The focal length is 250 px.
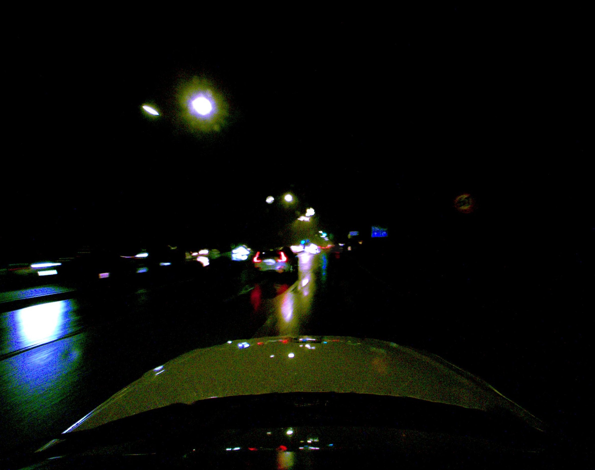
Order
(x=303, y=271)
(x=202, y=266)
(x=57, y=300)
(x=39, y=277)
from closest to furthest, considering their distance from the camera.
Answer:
(x=57, y=300) → (x=39, y=277) → (x=303, y=271) → (x=202, y=266)

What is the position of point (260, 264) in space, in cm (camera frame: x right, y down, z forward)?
(-170, 132, 1120)

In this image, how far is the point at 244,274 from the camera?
12807 millimetres

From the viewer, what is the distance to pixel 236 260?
74.8ft

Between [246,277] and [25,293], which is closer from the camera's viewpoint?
[25,293]

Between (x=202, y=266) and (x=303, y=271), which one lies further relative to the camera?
(x=202, y=266)

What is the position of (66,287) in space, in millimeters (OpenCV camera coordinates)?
(-7517, 1701, 8068)

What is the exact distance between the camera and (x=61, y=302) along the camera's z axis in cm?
657

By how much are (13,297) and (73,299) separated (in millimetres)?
1236

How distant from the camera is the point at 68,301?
21.9 feet

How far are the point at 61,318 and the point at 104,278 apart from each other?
555cm

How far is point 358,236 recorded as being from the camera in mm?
67597

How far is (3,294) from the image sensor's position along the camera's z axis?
6.90 metres

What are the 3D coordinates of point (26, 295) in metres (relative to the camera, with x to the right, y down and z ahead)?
(-7.49, 1.66, 6.88)

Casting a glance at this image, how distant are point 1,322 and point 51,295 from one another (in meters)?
2.58

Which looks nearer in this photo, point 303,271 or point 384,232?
point 303,271

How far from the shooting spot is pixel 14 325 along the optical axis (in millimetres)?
4763

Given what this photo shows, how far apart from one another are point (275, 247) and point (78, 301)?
7351 millimetres

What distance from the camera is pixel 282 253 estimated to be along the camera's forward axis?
1140 centimetres

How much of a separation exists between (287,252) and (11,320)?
8.21 meters

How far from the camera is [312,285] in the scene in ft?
30.6

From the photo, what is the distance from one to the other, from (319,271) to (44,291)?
11.6 metres

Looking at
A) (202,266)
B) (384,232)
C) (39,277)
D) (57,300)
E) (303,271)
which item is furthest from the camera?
(384,232)
